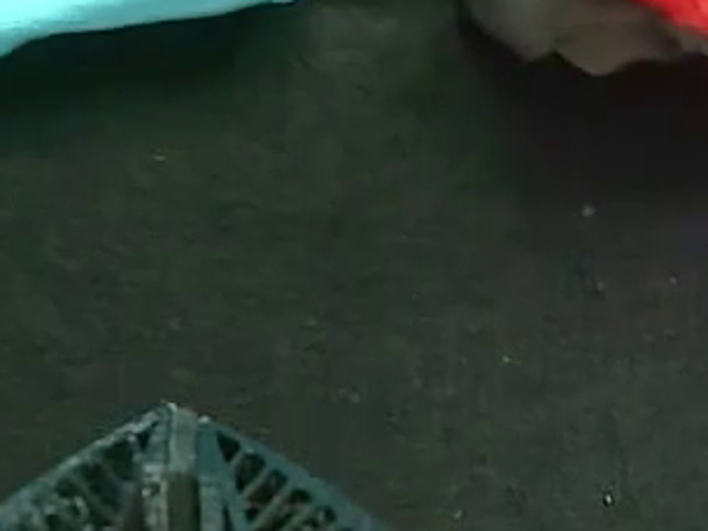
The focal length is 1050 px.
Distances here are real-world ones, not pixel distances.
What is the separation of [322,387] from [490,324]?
0.132ft

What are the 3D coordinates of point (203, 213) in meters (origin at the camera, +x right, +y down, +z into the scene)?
(-0.033, -0.012, 0.229)

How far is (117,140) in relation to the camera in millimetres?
225

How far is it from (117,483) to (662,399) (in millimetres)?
163

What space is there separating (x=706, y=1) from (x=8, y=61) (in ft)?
0.453

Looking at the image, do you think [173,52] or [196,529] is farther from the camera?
[173,52]

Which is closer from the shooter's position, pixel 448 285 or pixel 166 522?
pixel 166 522

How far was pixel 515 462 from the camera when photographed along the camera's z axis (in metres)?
0.242

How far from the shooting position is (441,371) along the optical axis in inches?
9.39

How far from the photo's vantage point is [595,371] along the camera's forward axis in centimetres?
24.3

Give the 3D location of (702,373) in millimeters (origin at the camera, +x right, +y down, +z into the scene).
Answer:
(79, 25, 247)

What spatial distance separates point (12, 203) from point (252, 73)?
59 mm

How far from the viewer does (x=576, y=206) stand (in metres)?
0.241

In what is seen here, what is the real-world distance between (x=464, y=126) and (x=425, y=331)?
4.6 centimetres

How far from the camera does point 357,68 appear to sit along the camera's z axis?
0.761 ft

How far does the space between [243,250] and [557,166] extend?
2.86 inches

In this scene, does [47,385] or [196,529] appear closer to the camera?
[196,529]

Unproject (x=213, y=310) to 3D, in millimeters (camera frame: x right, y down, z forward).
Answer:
(-31, 10, 230)

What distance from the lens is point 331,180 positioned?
9.16 inches

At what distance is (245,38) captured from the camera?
0.228m

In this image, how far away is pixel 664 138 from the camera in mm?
243
